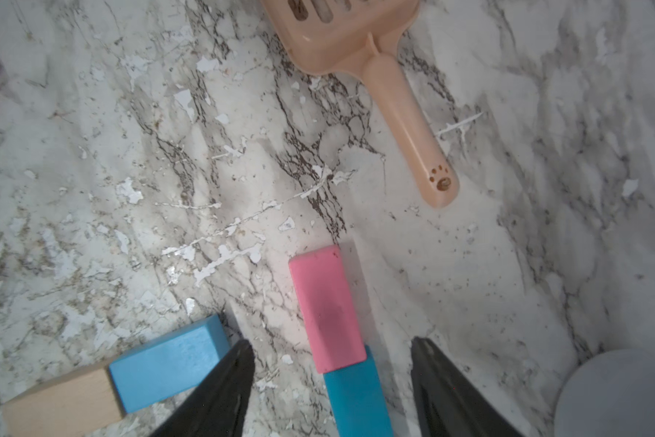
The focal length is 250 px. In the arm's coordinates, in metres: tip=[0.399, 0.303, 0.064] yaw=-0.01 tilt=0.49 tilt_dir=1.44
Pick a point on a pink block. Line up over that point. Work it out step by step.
Pink block: pixel (323, 295)
Where the gripper would land: (323, 315)
Gap right in the picture: about 0.000 m
Gap up in the picture: about 0.010 m
Picture right, in the arm's axes = (cos(yaw), sin(yaw)) = (cos(-0.01), sin(-0.01)) = (1.000, -0.010)
Picture up, in the arm's axes = (-sin(yaw), cos(yaw)) = (0.010, 1.000)
Move = gap right * picture right + gap up * picture up = 0.000 * (1.000, -0.010) + 0.010 * (0.010, 1.000) = (0.000, 0.010) m
Goal = tip + move = (0.399, 0.303) + (0.000, 0.010) = (0.399, 0.313) m
Length of the move = sqrt(0.000^2 + 0.010^2) = 0.010 m
Already lined up (within 0.02 m)? 0.010 < 0.02, so yes
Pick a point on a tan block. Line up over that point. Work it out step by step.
Tan block: pixel (71, 405)
Where the gripper would land: (323, 315)
Gap right in the picture: about -0.138 m
Gap up in the picture: about -0.047 m
Picture right, in the arm's axes = (cos(yaw), sin(yaw)) = (cos(-0.01), sin(-0.01)) = (1.000, -0.010)
Picture up, in the arm's axes = (-sin(yaw), cos(yaw)) = (0.010, 1.000)
Move = gap right * picture right + gap up * picture up = -0.138 * (1.000, -0.010) + (-0.047) * (0.010, 1.000) = (-0.138, -0.046) m
Goal = tip + move = (0.399, 0.303) + (-0.138, -0.046) = (0.261, 0.257) m
Length of the move = sqrt((-0.138)^2 + (-0.046)^2) = 0.145 m
Already lined up (within 0.02 m)? 0.145 >= 0.02, so no
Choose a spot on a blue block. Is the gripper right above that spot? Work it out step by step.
Blue block: pixel (164, 367)
Where the gripper would land: (323, 315)
Gap right in the picture: about -0.087 m
Gap up in the picture: about -0.027 m
Picture right, in the arm's axes = (cos(yaw), sin(yaw)) = (cos(-0.01), sin(-0.01)) = (1.000, -0.010)
Picture up, in the arm's axes = (-sin(yaw), cos(yaw)) = (0.010, 1.000)
Move = gap right * picture right + gap up * picture up = -0.087 * (1.000, -0.010) + (-0.027) * (0.010, 1.000) = (-0.087, -0.026) m
Goal = tip + move = (0.399, 0.303) + (-0.087, -0.026) = (0.312, 0.277) m
Length of the move = sqrt((-0.087)^2 + (-0.026)^2) = 0.091 m
Lined up (within 0.02 m)? 0.091 >= 0.02, so no
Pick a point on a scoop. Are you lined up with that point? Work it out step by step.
Scoop: pixel (338, 33)
Where the gripper would land: (323, 315)
Gap right in the picture: about 0.006 m
Gap up in the picture: about 0.135 m
Picture right, in the arm's axes = (cos(yaw), sin(yaw)) = (cos(-0.01), sin(-0.01)) = (1.000, -0.010)
Picture up, in the arm's axes = (-sin(yaw), cos(yaw)) = (0.010, 1.000)
Move = gap right * picture right + gap up * picture up = 0.006 * (1.000, -0.010) + 0.135 * (0.010, 1.000) = (0.007, 0.135) m
Goal = tip + move = (0.399, 0.303) + (0.007, 0.135) = (0.406, 0.438) m
Length of the move = sqrt(0.007^2 + 0.135^2) = 0.135 m
Lined up (within 0.02 m)? 0.135 >= 0.02, so no
